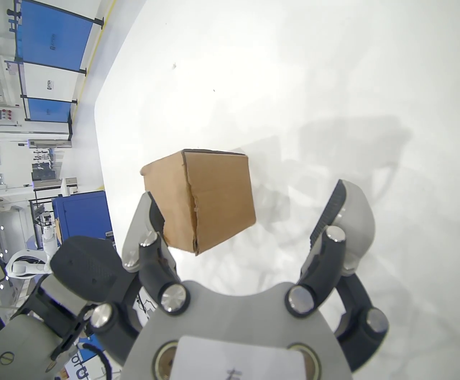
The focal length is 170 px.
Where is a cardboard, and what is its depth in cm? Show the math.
Location: (202, 191)
Edge pixels: (187, 149), (223, 241)
Span in the image = sqrt((223 - 187)^2 + (241 - 149)^2) = 99 px
Actual span: about 8.4 cm
Distance from the camera = focal length * actual span / span in the image = 170 * 8.4 / 99 = 14.4 cm
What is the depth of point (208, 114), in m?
0.23
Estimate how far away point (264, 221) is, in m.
0.19
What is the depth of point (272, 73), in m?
0.17
